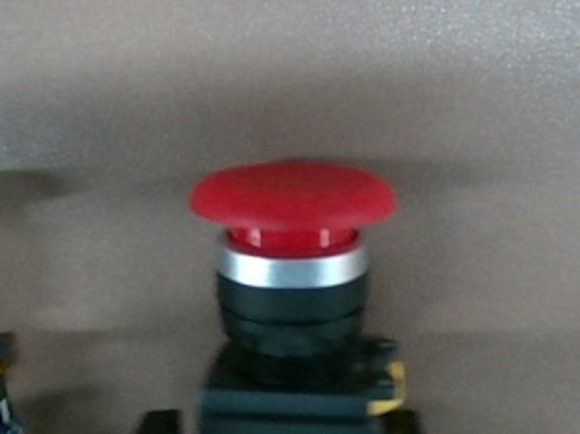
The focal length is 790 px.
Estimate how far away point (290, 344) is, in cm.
14.7
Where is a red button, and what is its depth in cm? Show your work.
Pixel: (290, 200)
Opposite edges: (195, 209), (395, 209)
Apparent size = 395 - 195 = 200 px
Real size ≈ 3.8 cm
Depth = focal length × real size / apparent size = 790 × 3.8 / 200 = 15.0 cm
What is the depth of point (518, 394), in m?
0.172
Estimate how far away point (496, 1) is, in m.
0.161
